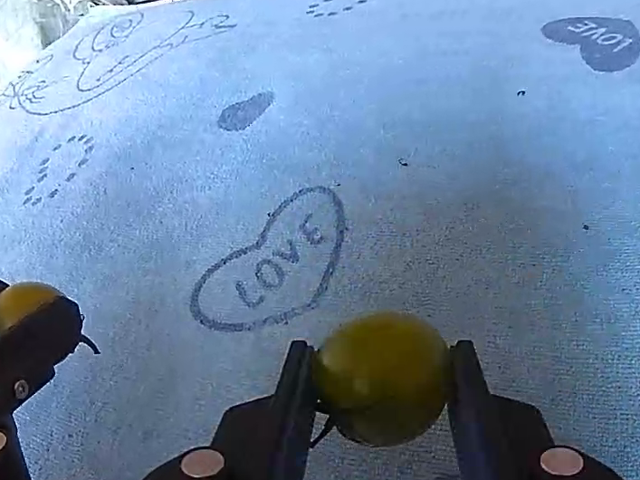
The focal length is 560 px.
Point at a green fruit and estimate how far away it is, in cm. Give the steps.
Pixel: (380, 376)
Opposite edges: (322, 403), (448, 354)
Span in pixels = √((448 - 322)² + (403 - 354)²) = 135 px
Physical span ≈ 2.8 cm
Depth = focal length · physical span / span in pixels = 560 · 2.8 / 135 = 11.6 cm
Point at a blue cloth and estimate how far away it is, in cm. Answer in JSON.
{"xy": [541, 159], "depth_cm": 24.1}
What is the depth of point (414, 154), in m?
0.261
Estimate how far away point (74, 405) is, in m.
0.191
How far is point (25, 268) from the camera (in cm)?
25.2
